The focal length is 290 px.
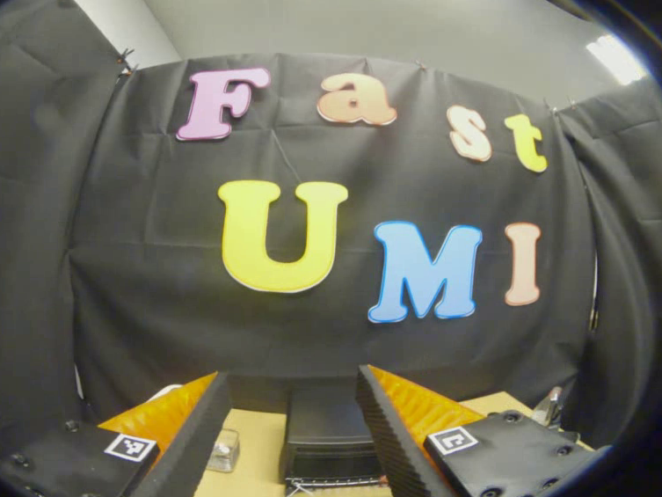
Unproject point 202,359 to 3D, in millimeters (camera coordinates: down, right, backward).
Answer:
(363, -353, -682)

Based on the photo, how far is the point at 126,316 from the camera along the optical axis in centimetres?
65.4

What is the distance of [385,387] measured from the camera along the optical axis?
122mm

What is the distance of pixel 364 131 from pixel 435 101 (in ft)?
1.183

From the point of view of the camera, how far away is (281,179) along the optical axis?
0.786 m

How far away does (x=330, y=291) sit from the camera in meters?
0.749

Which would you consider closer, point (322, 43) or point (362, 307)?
point (362, 307)

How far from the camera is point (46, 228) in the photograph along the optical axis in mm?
493

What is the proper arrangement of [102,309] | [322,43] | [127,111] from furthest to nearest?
[322,43]
[127,111]
[102,309]

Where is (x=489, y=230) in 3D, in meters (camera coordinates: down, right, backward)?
(-0.068, 0.536, -0.838)

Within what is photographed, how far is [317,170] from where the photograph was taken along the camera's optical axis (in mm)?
801

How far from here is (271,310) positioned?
723 millimetres

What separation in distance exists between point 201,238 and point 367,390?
2.354 feet

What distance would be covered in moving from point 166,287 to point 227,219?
284 mm

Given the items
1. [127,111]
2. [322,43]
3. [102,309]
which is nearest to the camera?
[102,309]

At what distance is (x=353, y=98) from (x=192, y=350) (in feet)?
3.426

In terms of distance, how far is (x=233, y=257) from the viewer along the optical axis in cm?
72.8

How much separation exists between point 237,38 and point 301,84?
6.048 ft

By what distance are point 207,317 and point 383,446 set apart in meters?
0.722

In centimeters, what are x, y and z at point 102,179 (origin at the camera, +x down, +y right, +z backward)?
(-26.5, -74.2, -67.6)

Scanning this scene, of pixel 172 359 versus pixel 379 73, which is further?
pixel 379 73

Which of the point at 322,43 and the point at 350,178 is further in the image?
the point at 322,43

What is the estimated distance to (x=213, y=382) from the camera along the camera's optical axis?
0.123 m
